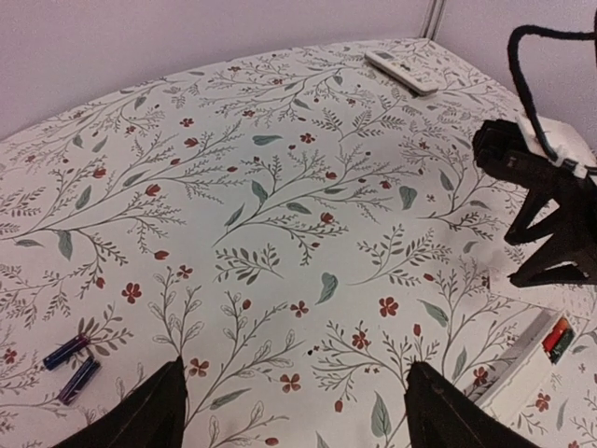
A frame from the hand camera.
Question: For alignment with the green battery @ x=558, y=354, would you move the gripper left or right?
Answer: right

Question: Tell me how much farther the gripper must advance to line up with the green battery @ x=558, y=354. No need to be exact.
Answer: 6 centimetres

